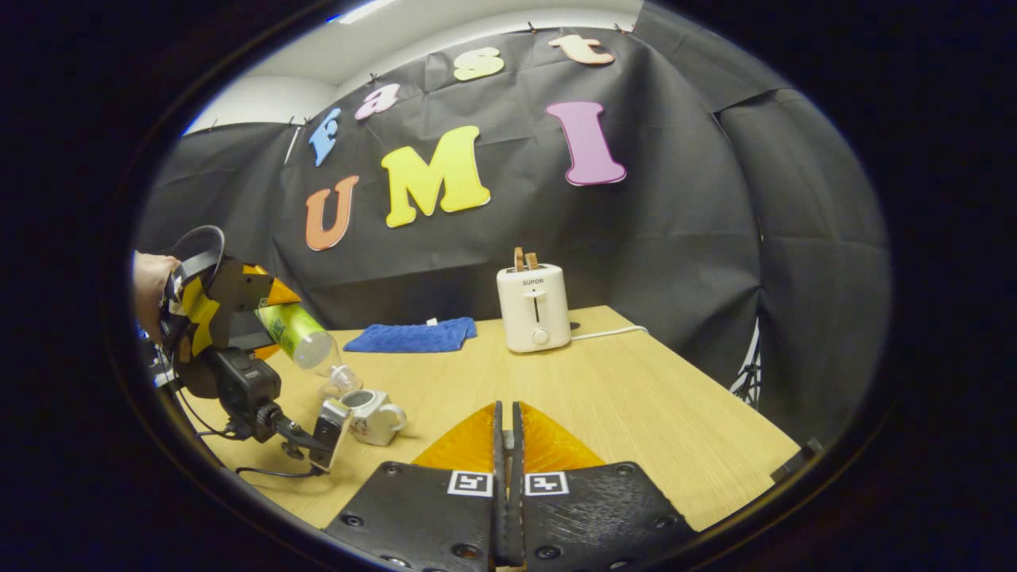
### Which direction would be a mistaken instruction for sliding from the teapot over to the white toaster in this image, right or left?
Left

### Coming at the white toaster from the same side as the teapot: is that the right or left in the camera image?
Left

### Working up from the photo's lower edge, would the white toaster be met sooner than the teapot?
No

